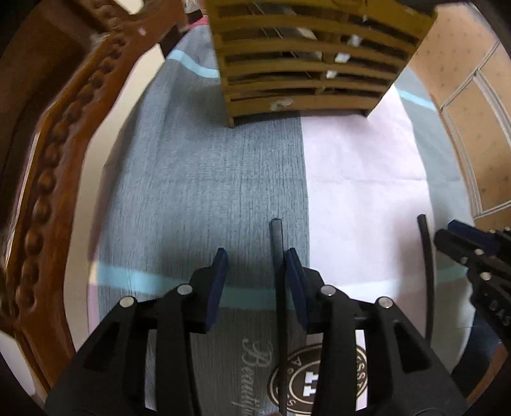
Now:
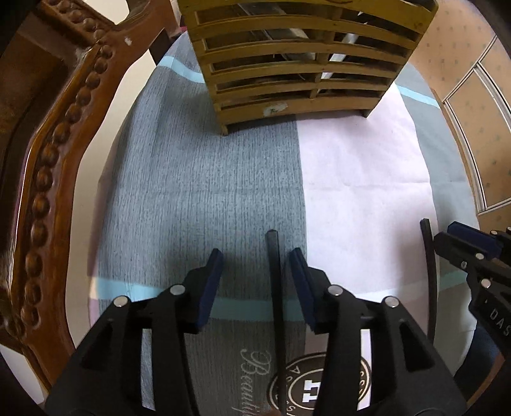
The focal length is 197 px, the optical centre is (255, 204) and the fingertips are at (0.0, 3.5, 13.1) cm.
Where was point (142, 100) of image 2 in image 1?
[151, 90]
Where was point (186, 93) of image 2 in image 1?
[193, 86]
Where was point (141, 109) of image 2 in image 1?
[150, 99]
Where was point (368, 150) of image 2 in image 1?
[368, 147]
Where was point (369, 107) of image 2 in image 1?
[369, 107]
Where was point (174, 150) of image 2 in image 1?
[181, 140]
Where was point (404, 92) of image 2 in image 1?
[403, 95]
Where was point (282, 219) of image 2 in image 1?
[286, 208]
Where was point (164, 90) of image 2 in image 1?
[173, 82]
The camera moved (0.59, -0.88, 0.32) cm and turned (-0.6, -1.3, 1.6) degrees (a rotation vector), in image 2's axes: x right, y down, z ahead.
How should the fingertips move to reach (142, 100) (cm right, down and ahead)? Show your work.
Match in image 1: (151, 90)
Lens distortion: too large to triangulate
Depth ≈ 13.8 cm
Right of the camera ≈ -10.3 cm
Down from the camera ≈ -9.4 cm
From the fingertips = (right, down, depth) - fingertips = (-10.3, -9.4, 13.8) - (0.0, 3.5, 13.1) = (-10.3, -12.9, 0.7) cm
Between the fingers? no
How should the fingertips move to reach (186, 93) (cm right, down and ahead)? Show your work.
Match in image 1: (193, 86)
Lens distortion: too large to triangulate
Depth ≈ 15.1 cm
Right of the camera ≈ -6.3 cm
Down from the camera ≈ -10.1 cm
From the fingertips = (right, down, depth) - fingertips = (-6.3, -10.1, 15.1) - (0.0, 3.5, 13.1) = (-6.3, -13.6, 2.0) cm
Between the fingers? no
